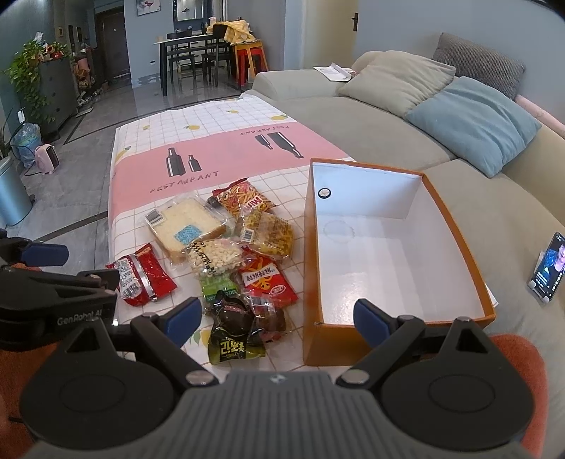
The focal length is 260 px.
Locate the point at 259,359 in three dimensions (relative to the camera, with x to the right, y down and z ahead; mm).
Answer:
(-24, 148, 298)

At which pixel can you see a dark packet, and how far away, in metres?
(237, 335), 0.295 metres

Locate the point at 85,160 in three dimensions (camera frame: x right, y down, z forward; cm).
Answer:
(-145.0, -58.3, 153.2)

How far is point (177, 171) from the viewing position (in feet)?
1.954

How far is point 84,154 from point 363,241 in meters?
2.191

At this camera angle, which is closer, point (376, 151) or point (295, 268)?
point (295, 268)

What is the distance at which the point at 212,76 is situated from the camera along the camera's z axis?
3.243 m

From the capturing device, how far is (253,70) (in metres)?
2.512

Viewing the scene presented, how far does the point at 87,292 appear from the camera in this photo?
10.8 cm

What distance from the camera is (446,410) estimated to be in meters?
0.039

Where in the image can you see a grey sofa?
(371, 120)

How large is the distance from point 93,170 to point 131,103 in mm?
1803

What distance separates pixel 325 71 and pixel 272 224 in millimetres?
1253

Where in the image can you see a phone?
[549, 270]

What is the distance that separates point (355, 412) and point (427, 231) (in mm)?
422

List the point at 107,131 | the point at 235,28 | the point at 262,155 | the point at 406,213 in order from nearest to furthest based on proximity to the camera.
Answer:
the point at 406,213 → the point at 262,155 → the point at 107,131 → the point at 235,28

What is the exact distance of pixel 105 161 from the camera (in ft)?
4.916

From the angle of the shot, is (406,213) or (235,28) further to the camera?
(235,28)

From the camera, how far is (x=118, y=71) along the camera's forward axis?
3.681 metres

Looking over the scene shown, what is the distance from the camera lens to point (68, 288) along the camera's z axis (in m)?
0.098
